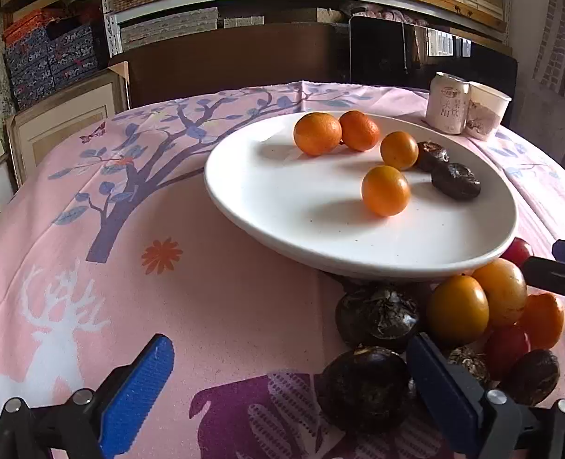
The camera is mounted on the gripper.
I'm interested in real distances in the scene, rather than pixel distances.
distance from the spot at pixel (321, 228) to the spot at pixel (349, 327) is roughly 7.9 cm
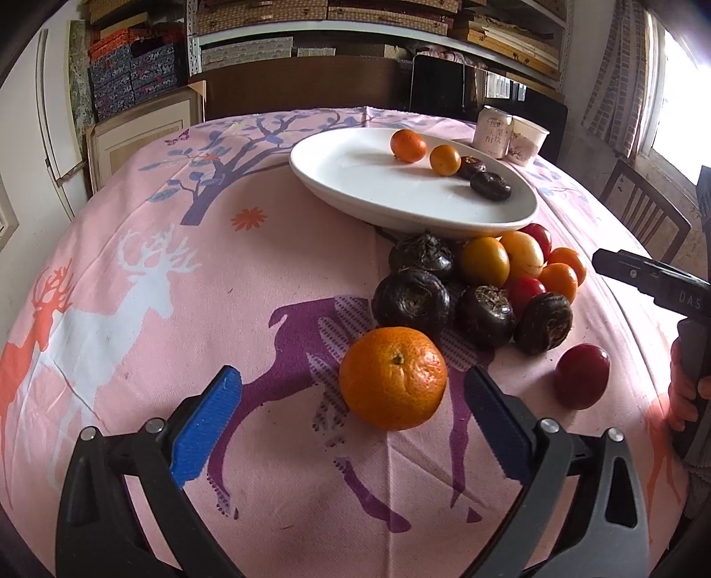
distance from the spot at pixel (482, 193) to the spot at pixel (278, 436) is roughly 28.5 cm
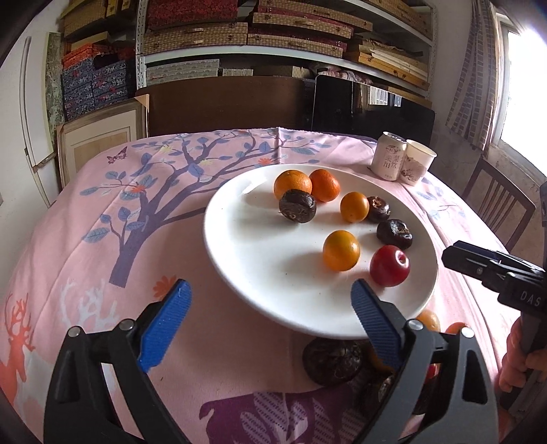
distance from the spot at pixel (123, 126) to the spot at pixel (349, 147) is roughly 104.4 cm
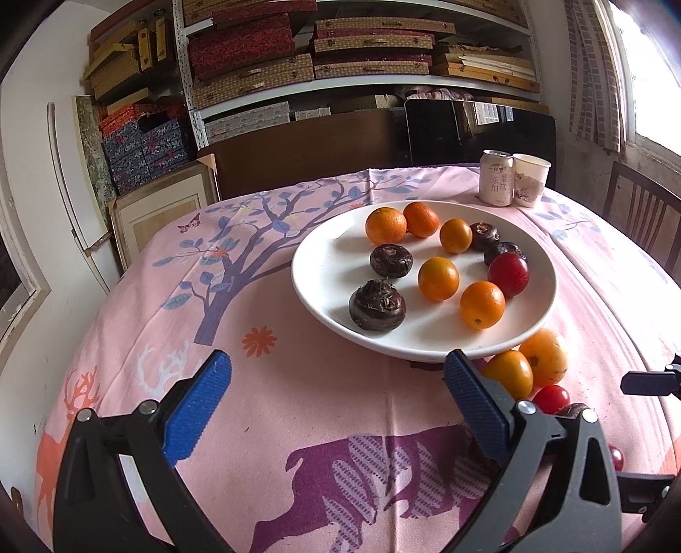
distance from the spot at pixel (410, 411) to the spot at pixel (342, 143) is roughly 110.8 cm
